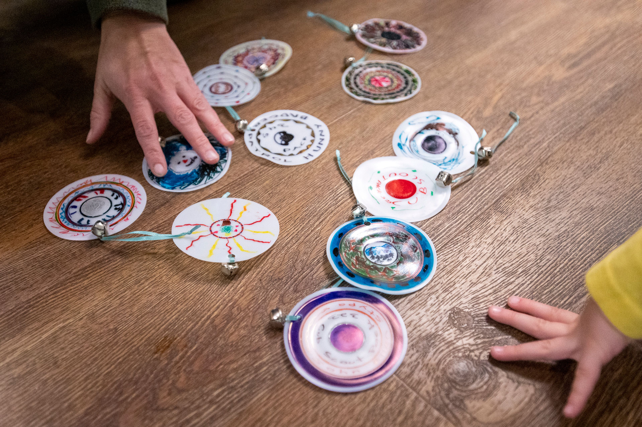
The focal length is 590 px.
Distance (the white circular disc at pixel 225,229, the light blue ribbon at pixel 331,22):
37.4 centimeters
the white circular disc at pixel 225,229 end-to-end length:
8.8 centimeters
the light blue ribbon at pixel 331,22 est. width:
0.7 centimeters
